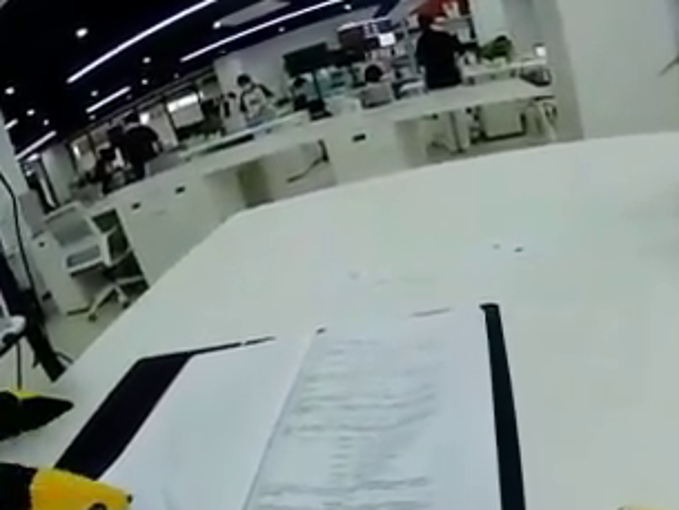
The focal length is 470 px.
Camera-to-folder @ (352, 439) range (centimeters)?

34.2 cm

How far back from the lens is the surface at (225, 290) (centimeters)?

76.5 cm

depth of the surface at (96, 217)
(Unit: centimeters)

316.4 cm

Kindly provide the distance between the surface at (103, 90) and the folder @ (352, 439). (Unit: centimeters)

660.2 cm

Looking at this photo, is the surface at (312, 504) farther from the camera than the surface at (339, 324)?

No

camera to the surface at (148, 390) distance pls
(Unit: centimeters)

53.2 cm

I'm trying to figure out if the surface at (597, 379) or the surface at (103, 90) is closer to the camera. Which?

The surface at (597, 379)

